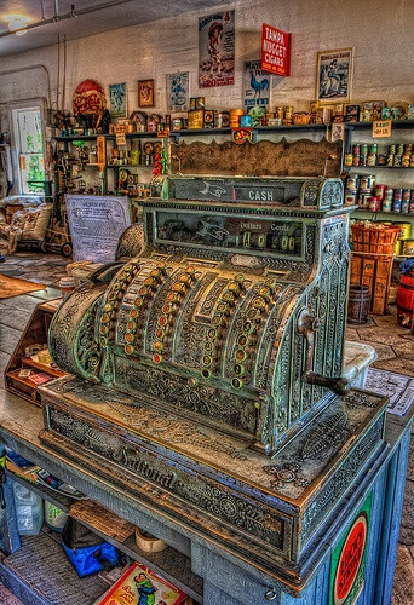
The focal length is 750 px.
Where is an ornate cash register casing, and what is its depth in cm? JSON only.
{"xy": [223, 369], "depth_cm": 132.8}
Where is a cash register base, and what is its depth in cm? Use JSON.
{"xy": [223, 470], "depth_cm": 125.2}
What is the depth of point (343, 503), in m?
1.309
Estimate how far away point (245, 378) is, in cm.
130.6
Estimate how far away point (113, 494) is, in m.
1.384
